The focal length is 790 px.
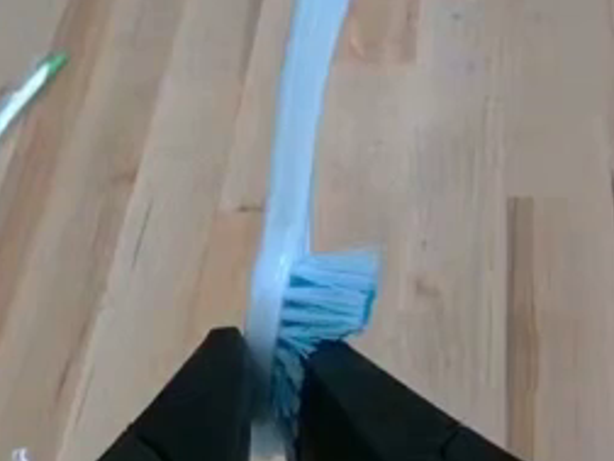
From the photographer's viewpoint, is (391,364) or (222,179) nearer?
(391,364)

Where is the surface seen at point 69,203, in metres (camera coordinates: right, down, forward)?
(-0.121, -0.014, 0.394)

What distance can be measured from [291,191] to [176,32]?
0.369 meters

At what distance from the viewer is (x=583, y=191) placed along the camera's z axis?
0.363 metres

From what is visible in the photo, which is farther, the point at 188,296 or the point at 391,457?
the point at 188,296

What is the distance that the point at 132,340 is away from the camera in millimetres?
349

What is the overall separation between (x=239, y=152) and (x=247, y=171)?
13mm

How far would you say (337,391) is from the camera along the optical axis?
8.6 cm

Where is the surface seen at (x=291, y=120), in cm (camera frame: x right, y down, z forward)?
(-0.2, -1.4, 10.3)

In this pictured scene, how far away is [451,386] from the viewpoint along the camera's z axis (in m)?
0.322

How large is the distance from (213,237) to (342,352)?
11.03 inches

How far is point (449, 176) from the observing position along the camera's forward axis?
1.230 feet

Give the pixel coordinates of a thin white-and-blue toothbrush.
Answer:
(308,169)

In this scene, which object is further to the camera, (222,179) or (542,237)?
(222,179)

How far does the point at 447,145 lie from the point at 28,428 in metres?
0.230

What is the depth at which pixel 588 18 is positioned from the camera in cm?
41.6

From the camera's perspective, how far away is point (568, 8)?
1.379 ft

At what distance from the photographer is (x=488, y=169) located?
0.375m
